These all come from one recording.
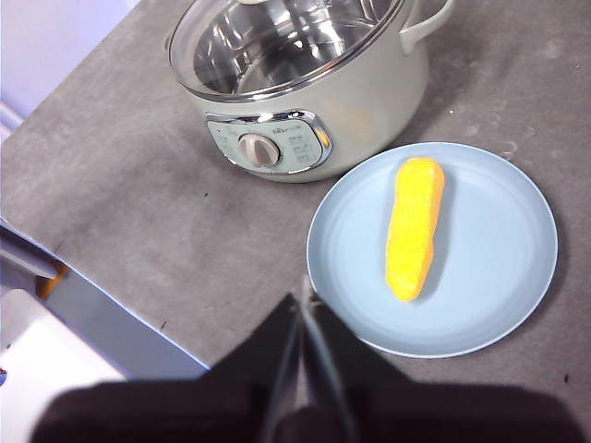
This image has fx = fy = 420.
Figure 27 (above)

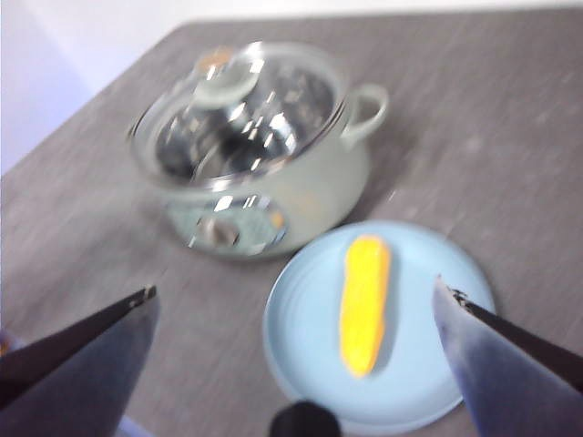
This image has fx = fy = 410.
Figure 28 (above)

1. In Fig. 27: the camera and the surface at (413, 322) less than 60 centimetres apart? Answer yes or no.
Yes.
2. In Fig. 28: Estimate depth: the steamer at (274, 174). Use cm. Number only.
36.1
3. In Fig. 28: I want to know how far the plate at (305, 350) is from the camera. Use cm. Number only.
37.8
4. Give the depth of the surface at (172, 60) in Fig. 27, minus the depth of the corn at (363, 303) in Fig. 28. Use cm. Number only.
6.0
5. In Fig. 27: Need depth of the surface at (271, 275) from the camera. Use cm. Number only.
40.7
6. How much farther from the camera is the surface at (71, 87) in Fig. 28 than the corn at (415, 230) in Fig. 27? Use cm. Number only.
104.6
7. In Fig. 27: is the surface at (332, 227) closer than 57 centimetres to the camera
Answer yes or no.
Yes.
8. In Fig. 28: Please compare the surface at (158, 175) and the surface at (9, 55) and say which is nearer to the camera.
surface at (158, 175)
